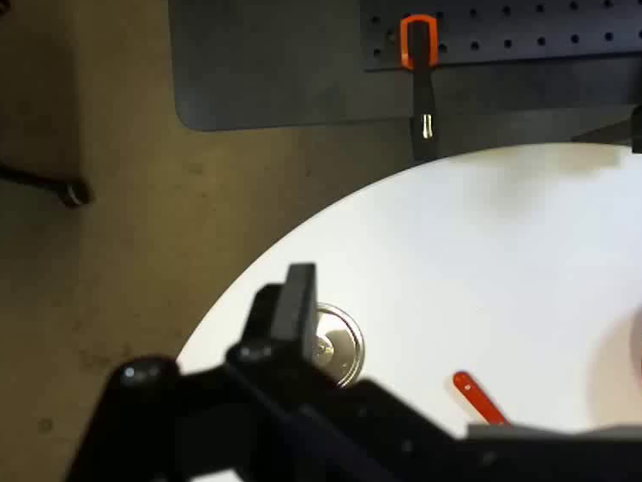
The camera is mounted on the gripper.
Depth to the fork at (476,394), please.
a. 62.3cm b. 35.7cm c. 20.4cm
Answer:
a
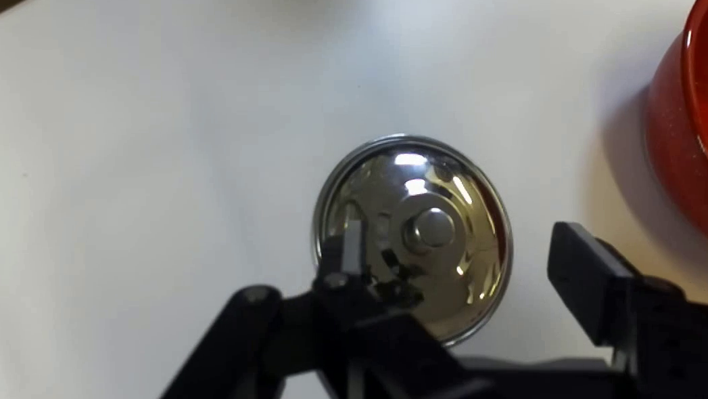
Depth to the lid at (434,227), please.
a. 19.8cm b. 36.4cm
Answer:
a
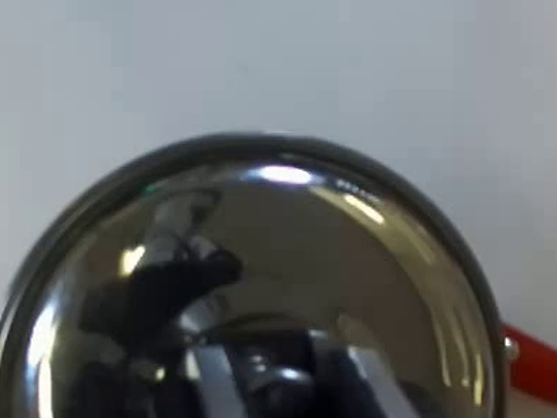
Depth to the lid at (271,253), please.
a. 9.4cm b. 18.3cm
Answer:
b
